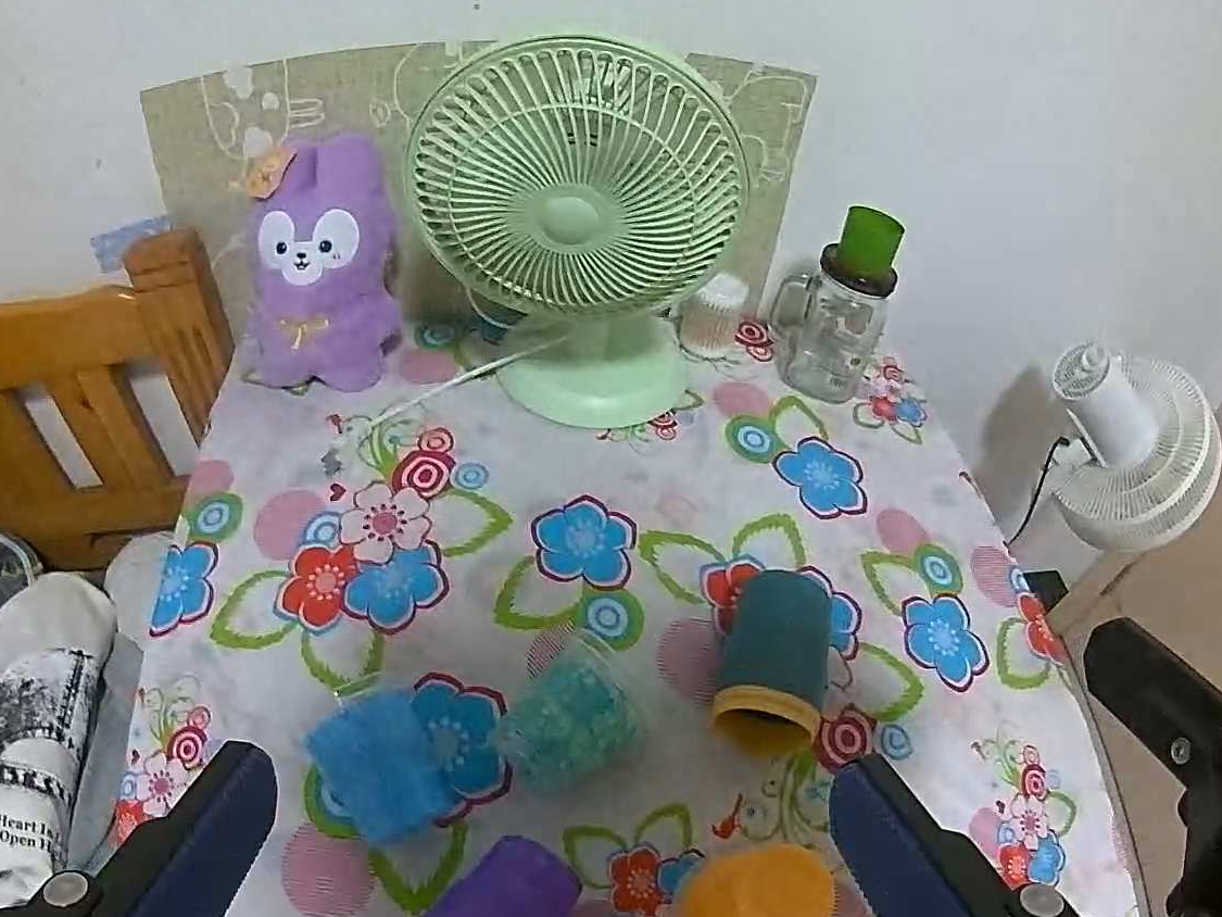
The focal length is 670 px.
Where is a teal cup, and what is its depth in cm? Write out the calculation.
Location: (568, 723)
Endpoints: (511, 764), (617, 679)
Size in the image = sqrt((617 - 511)^2 + (764 - 679)^2) = 136 px
Real size: about 7.2 cm
Distance from the camera = focal length * real size / size in the image = 670 * 7.2 / 136 = 35.5 cm
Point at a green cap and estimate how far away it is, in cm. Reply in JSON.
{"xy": [870, 241], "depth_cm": 46.9}
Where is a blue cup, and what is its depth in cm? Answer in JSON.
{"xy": [374, 771], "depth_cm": 32.4}
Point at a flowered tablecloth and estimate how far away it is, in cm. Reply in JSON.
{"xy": [824, 470], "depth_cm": 54.3}
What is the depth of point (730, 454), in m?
0.548
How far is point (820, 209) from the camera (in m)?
0.575
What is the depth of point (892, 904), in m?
0.081
